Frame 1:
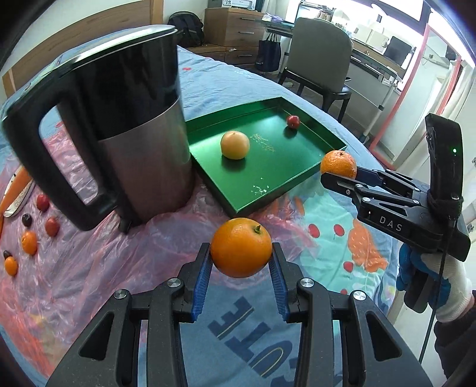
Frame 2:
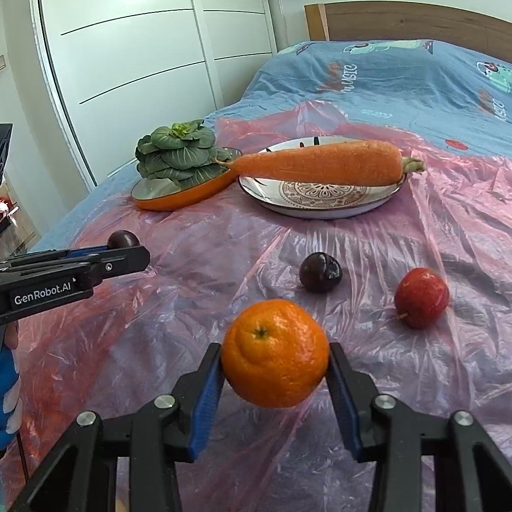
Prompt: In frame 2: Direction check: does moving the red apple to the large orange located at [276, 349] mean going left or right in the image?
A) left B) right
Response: A

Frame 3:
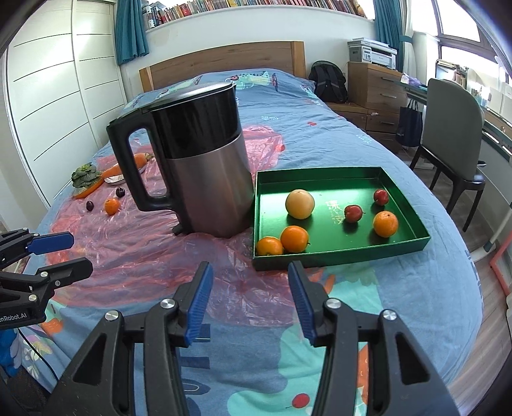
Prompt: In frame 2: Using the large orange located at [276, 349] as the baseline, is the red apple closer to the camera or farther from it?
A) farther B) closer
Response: A

